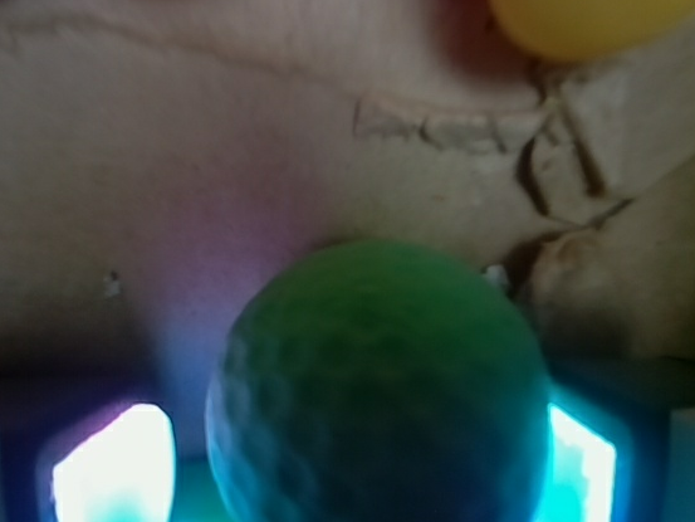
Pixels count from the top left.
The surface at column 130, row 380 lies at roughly 6 cm from the camera.
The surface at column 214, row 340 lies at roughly 6 cm from the camera.
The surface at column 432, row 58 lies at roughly 5 cm from the camera.
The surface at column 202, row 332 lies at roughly 6 cm from the camera.
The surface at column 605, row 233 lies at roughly 6 cm from the camera.
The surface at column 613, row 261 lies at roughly 7 cm from the camera.
